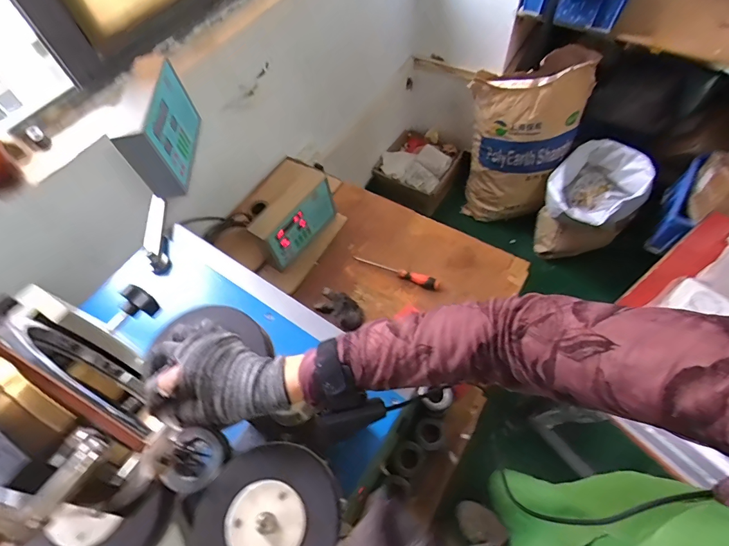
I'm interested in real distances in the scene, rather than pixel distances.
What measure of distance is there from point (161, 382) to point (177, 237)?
0.456 m

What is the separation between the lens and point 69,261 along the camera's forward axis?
781 mm

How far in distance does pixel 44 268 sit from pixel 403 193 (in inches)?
50.34

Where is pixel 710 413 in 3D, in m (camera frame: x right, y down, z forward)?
(0.188, 0.077, 0.212)

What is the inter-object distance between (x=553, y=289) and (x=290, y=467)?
1.744 meters

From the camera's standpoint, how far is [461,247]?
0.979 meters

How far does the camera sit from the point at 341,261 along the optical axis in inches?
39.00

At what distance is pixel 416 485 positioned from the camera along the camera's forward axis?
70.7cm

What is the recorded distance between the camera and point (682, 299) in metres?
0.724

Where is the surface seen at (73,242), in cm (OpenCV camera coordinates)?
(-58.1, -6.1, 77.9)

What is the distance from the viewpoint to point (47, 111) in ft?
2.374

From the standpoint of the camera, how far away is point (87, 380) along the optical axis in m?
0.489

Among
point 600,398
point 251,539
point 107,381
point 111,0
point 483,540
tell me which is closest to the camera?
point 600,398

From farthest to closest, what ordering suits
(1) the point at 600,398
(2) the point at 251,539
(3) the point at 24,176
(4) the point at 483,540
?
(4) the point at 483,540 → (3) the point at 24,176 → (2) the point at 251,539 → (1) the point at 600,398

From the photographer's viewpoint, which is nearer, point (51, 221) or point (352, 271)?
point (51, 221)

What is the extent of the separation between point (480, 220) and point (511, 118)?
1.621 feet

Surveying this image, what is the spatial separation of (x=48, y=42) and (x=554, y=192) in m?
1.450

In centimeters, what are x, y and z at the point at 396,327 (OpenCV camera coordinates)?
(3.0, 5.0, 35.8)

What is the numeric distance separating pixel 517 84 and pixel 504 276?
0.704m

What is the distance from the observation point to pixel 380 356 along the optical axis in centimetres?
35.1

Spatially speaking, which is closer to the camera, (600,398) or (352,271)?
(600,398)

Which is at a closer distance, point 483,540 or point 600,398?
point 600,398

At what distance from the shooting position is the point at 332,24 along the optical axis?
1.587 m
